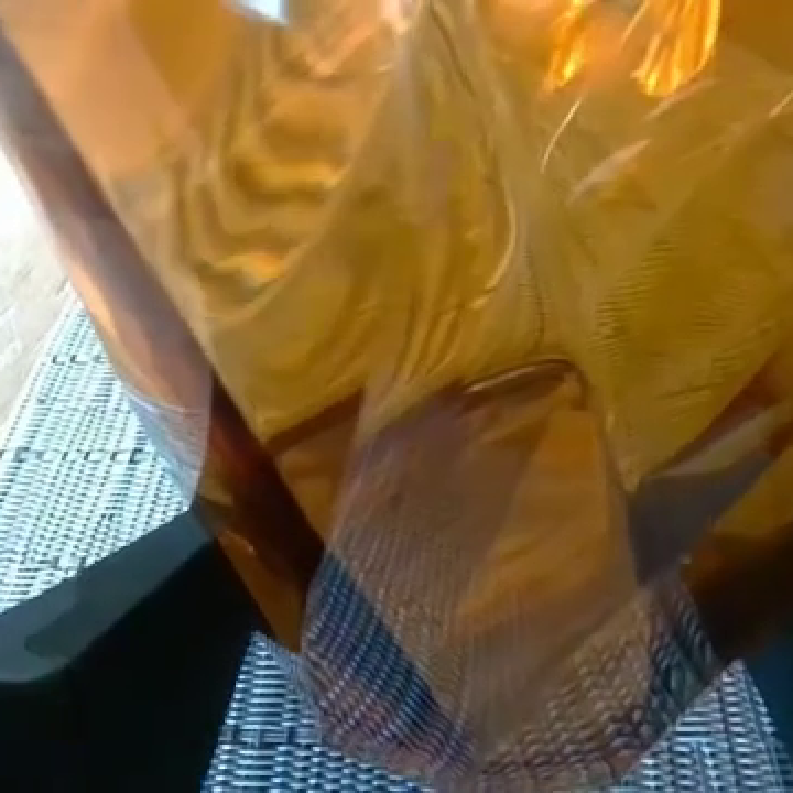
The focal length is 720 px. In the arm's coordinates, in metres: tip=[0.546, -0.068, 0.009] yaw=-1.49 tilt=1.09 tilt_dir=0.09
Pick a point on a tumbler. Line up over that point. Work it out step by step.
Tumbler: at (540, 351)
Going straight down, the gripper lands at: (501, 527)
Error right in the picture ~ 0.000 m
Error up in the picture ~ -0.015 m, after correcting for the viewing angle (in raw pixels, the point is above the landing spot)
Picture right, in the arm's axes = (cos(yaw), sin(yaw)) = (cos(-1.49), sin(-1.49)) = (0.081, -0.997)
Picture up, in the arm's axes = (-sin(yaw), cos(yaw)) = (0.997, 0.081)
Move = error right * picture right + error up * picture up = 0.000 * (0.081, -0.997) + (-0.015) * (0.997, 0.081) = (-0.015, -0.001) m
Goal = tip + move = (0.546, -0.068) + (-0.015, -0.001) = (0.531, -0.069) m
Length of the move = sqrt((-0.015)**2 + (-0.001)**2) = 0.015 m
Lined up to begin with (within 0.02 m)? 0.015 < 0.02, so yes
